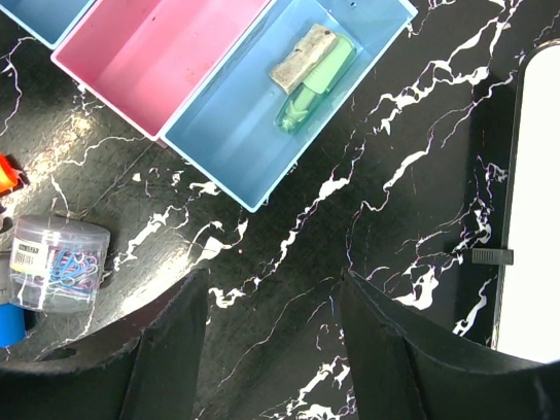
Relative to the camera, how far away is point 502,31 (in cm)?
35.4

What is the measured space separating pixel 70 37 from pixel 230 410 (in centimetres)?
29.6

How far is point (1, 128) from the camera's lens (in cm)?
29.3

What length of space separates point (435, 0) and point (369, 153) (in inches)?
5.51

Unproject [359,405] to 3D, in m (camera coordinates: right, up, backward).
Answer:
(0.023, -0.056, -0.113)

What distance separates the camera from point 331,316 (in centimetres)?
34.2

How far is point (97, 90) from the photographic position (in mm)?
299

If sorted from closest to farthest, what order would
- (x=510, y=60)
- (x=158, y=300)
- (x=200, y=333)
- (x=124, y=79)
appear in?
(x=158, y=300), (x=200, y=333), (x=124, y=79), (x=510, y=60)

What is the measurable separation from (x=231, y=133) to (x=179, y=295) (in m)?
0.220

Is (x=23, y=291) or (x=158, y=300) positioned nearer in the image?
(x=158, y=300)

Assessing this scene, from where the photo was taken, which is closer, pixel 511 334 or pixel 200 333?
pixel 200 333

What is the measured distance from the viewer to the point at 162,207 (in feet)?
1.033

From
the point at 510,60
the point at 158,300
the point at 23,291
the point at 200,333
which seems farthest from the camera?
the point at 510,60

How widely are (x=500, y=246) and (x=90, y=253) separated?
1.045ft

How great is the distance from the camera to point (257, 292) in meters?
0.330

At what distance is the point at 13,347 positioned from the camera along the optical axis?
302 millimetres

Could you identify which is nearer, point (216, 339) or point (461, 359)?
point (461, 359)

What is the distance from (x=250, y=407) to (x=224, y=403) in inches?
0.88

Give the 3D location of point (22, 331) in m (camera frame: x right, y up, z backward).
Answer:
(-0.190, -0.090, -0.288)

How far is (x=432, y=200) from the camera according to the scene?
0.352 m

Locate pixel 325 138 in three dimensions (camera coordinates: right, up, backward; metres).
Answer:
(0.037, 0.058, -0.334)

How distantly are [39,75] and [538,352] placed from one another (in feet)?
1.455

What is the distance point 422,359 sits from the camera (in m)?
0.068
